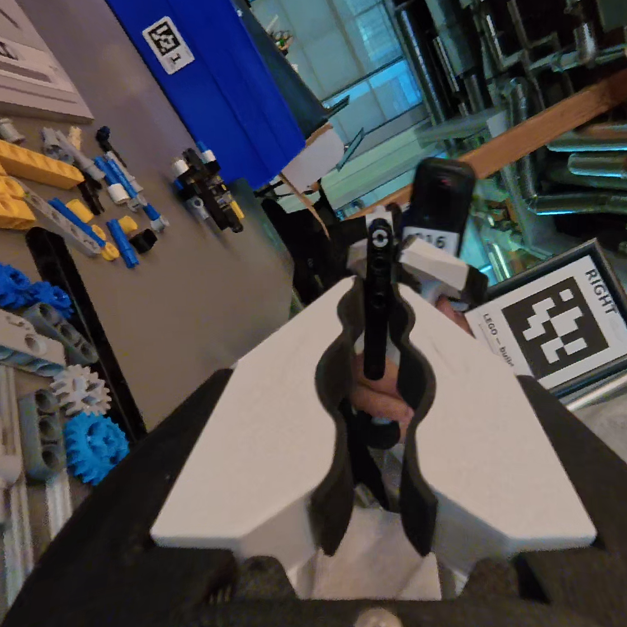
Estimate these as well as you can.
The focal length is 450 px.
I'd like the distance from the camera to the surface at (x=9, y=507).
Roughly 11.0 cm from the viewpoint.

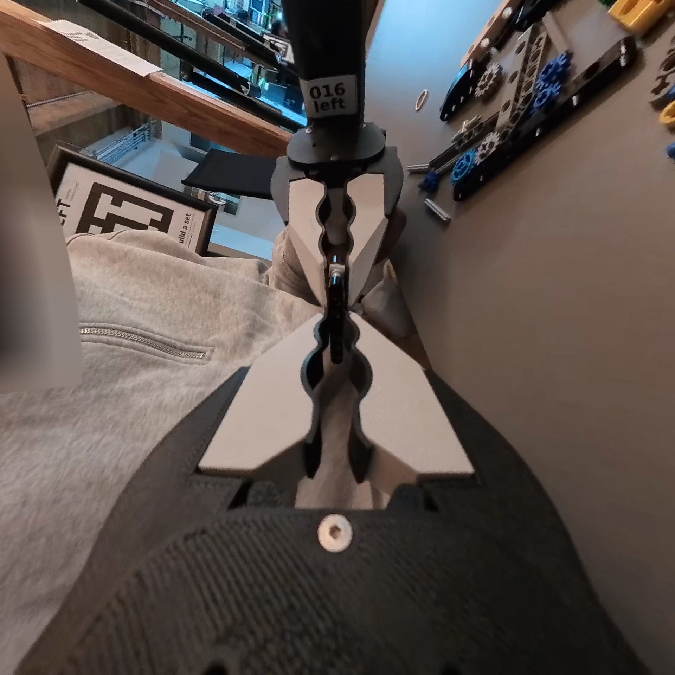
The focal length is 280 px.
I'd like the distance from the camera to the surface at (x=163, y=289).
Roughly 29.7 cm from the viewpoint.

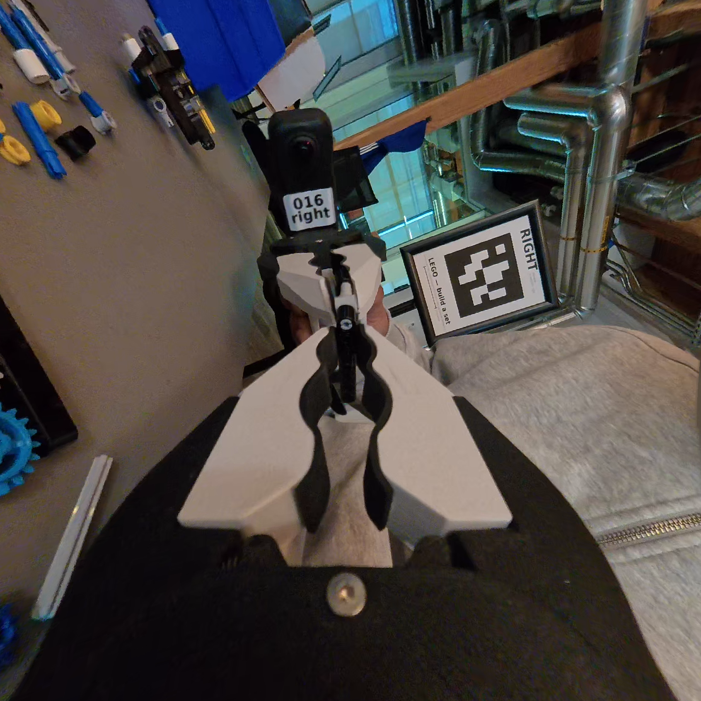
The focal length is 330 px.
I'd like the distance from the camera to the surface at (x=600, y=213).
Roughly 237.1 cm from the viewpoint.

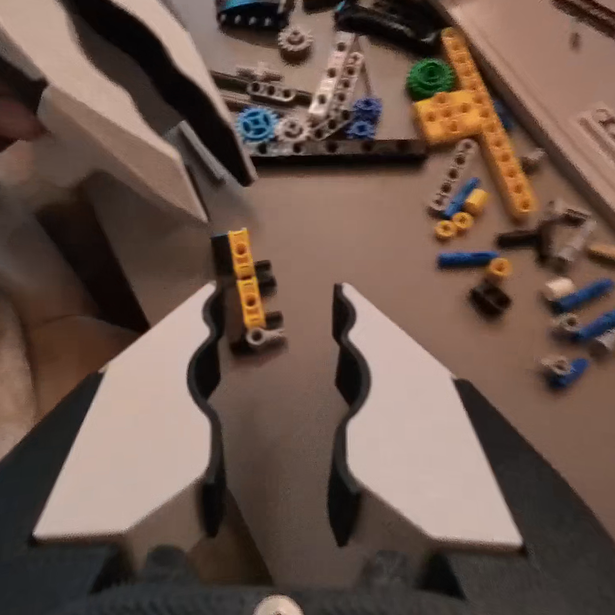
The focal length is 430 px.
I'd like the distance from the camera to the surface at (x=30, y=412).
Roughly 18.0 cm from the viewpoint.

